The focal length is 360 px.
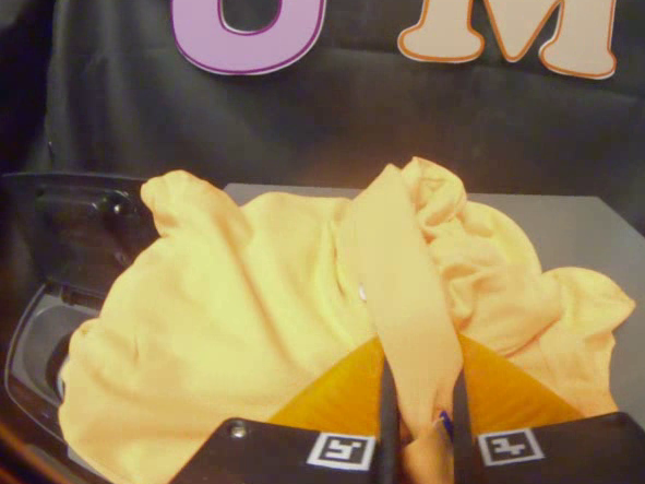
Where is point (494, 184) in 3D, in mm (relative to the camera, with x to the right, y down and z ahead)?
(259, -99, 489)

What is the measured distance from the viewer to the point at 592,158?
1.383 ft

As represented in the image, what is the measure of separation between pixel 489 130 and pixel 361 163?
0.637 feet

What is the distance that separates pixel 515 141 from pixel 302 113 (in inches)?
12.31

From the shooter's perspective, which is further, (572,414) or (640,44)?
(640,44)

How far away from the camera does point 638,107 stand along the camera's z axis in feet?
1.125

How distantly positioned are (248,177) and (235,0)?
1.024ft

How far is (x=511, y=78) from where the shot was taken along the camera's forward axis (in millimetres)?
377

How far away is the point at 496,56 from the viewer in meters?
0.361

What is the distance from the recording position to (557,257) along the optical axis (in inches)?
8.76

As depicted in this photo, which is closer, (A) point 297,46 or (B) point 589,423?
(B) point 589,423

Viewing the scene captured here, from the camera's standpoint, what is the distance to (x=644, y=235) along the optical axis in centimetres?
48.3

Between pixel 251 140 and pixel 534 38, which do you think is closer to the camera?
pixel 534 38

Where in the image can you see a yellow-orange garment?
(234, 317)

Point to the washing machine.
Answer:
(37,339)

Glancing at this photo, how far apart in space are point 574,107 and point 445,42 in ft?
0.722

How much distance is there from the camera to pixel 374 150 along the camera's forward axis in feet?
1.619

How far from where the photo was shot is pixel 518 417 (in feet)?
0.253

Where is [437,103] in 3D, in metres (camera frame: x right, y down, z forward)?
(0.146, -0.213, 0.427)
